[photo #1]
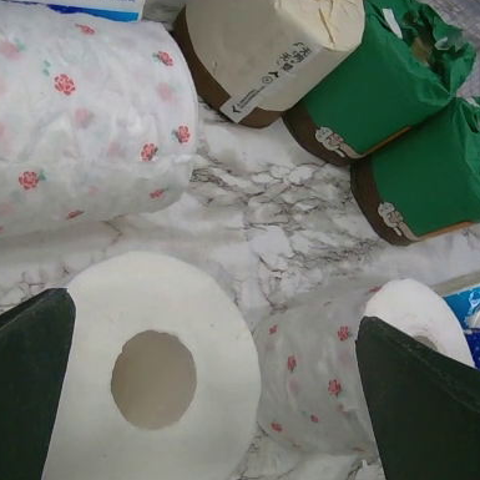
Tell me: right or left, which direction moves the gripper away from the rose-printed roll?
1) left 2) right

2

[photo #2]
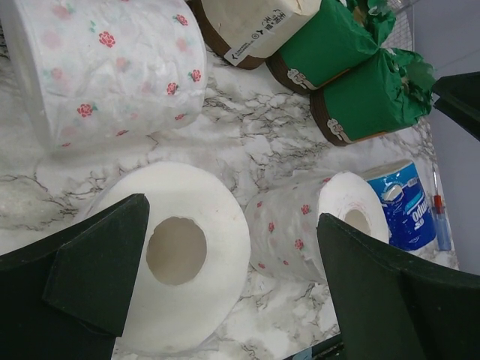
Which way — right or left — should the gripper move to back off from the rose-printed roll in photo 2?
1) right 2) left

1

